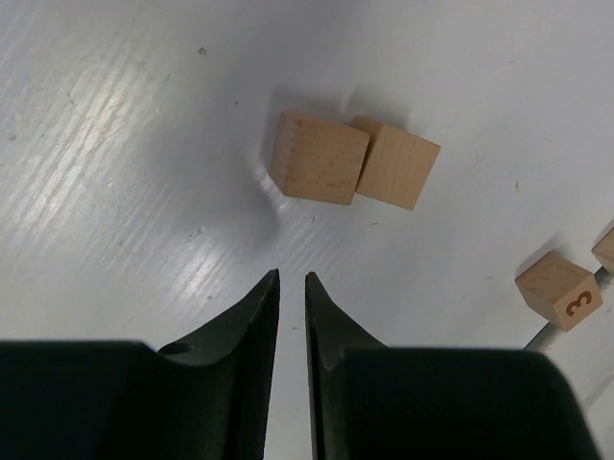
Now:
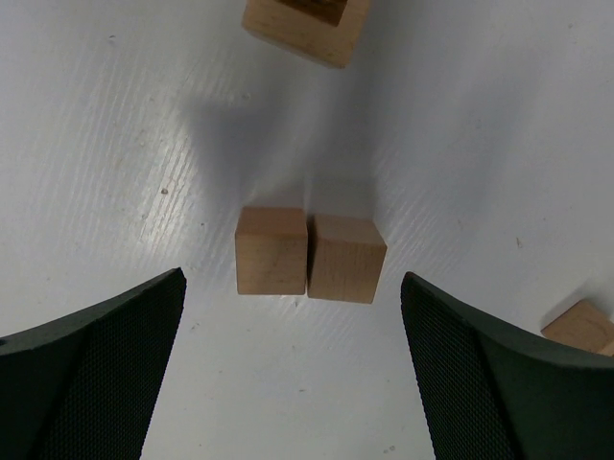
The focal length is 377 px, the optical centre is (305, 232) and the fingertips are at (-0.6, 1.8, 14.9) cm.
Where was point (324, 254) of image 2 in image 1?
[384, 143]
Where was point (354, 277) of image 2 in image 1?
[405, 175]
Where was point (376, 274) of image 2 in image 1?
[425, 175]
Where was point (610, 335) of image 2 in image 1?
[581, 276]
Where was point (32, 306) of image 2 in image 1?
out of view
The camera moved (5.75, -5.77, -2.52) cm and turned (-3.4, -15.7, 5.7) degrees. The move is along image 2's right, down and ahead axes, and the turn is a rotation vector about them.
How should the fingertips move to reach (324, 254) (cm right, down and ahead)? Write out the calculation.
In image 1: (384, 143)
Lens distortion: small
Without the rotation = (384, 143) rotated by (3.4, 15.7, -5.7) degrees = (492, 95)
Disparity in x = 492 - 324 = 168 px
Pixels from centre = 492 - 305 = 187 px
Depth = (focal length * move right - pixels from centre * move ahead) / disparity = (377 * 5.75 - 187 * (-2.52)) / 168 = (2167.75 - (-471.24)) / 168 = 2638.99 / 168 = 15.7 cm
Right of the camera = (x - centre x) * depth / focal length = (324 - 305) * 15.7 / 377 = 0.8 cm
Down from the camera = (y - centre y) * depth / focal length = (254 - 232) * 15.7 / 377 = 0.9 cm
From the fingertips = (right, down, depth) - fingertips = (0.8, 0.9, 15.7) - (-0.6, 1.8, 14.9) = (1.4, -0.9, 0.8) cm
Between the fingers? maybe
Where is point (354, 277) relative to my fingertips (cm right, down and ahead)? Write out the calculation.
In image 1: (405, 175)
Lens distortion: small
Without the rotation = (405, 175) rotated by (3.4, 15.7, -5.7) degrees = (521, 127)
Disparity in x = 521 - 354 = 167 px
Pixels from centre = 521 - 305 = 216 px
Depth = (focal length * move right - pixels from centre * move ahead) / disparity = (377 * 5.75 - 216 * (-2.52)) / 167 = (2167.75 - (-544.32)) / 167 = 2712.07 / 167 = 16.2 cm
Right of the camera = (x - centre x) * depth / focal length = (354 - 305) * 16.2 / 377 = 2.1 cm
Down from the camera = (y - centre y) * depth / focal length = (277 - 232) * 16.2 / 377 = 1.9 cm
From the fingertips = (right, down, depth) - fingertips = (2.1, 1.9, 16.2) - (-0.6, 1.8, 14.9) = (2.7, 0.1, 1.3) cm
Between the fingers? maybe
